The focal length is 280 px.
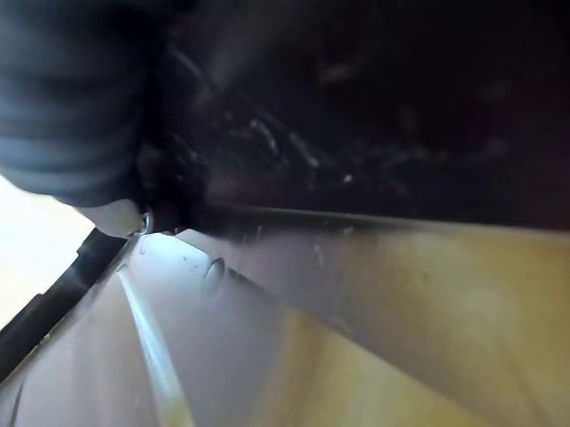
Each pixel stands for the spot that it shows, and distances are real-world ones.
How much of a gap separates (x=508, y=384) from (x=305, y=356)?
3.9 cm

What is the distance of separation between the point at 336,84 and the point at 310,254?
40 mm

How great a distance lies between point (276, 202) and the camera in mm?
84

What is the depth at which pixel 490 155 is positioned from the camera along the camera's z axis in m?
0.050

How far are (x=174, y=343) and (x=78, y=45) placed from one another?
0.088 meters

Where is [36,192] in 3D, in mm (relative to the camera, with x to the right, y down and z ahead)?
(-59, -9, 71)

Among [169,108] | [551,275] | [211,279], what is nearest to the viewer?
[551,275]

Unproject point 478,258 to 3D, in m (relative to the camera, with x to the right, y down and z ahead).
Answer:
(0.038, 0.006, 0.051)

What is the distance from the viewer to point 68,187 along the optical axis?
0.070 metres

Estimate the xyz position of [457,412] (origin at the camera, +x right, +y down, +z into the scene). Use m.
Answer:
(0.033, 0.033, 0.050)

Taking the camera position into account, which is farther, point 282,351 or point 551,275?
point 282,351

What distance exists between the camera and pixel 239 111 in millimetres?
67

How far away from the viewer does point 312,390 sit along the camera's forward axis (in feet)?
0.217

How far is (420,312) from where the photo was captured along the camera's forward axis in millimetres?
56

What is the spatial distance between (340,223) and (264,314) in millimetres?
33

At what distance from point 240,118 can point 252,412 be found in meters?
0.074

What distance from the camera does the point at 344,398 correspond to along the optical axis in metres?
0.062

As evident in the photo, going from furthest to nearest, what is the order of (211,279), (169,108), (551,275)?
(211,279), (169,108), (551,275)

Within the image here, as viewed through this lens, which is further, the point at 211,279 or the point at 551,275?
the point at 211,279

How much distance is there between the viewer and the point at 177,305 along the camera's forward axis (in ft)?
0.341

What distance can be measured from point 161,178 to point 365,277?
6.7 centimetres

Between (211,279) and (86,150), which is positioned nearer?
(86,150)

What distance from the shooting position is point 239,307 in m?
0.086
